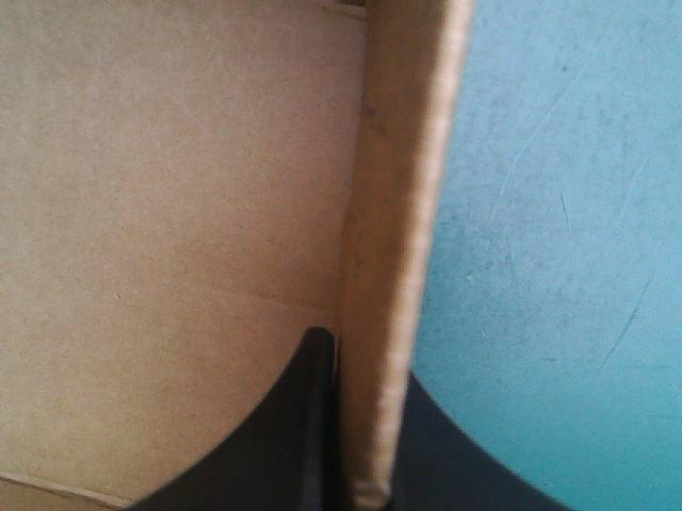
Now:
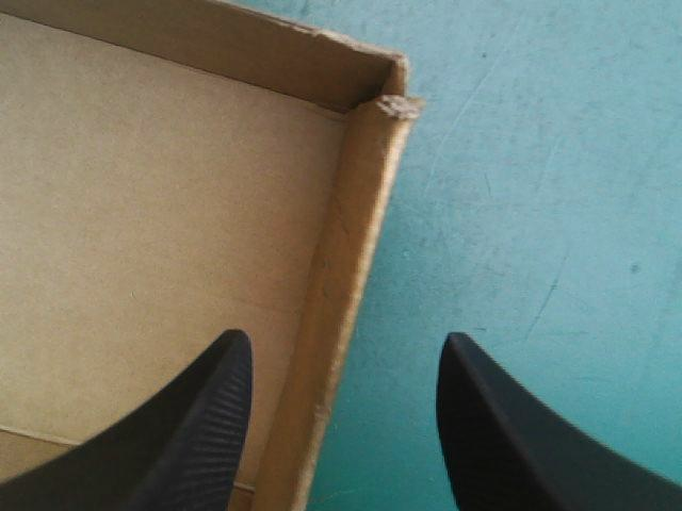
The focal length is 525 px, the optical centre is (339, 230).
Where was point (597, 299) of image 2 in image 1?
[680, 333]
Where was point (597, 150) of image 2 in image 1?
out of view
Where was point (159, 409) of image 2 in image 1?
on the gripper
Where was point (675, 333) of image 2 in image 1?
out of view
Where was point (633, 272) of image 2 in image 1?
out of view
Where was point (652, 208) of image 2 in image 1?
out of view
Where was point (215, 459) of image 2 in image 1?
on the gripper
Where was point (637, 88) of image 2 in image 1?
out of view
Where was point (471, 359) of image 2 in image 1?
on the gripper
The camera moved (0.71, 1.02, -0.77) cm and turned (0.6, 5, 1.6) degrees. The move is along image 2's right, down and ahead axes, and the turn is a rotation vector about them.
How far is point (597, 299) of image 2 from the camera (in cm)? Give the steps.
Match in image 1: (680, 333)
Lens distortion: small
Corrected for the turn = (680, 333) rotated by (-0.6, -5, -1.6) degrees = (621, 325)
Disparity in y = 325 − 299 = 26 px
Pixels from centre = 325 − 230 = 95 px
Depth = (focal length × move down − pixels from centre × move ahead) / disparity = (525 × 1.02 − 95 × (-0.77)) / 26 = (535.5 − (-73.15)) / 26 = 608.65 / 26 = 23.4 cm
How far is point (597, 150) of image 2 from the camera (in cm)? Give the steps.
Match in image 1: out of view, so can't triangulate
Depth ≈ 23.2 cm
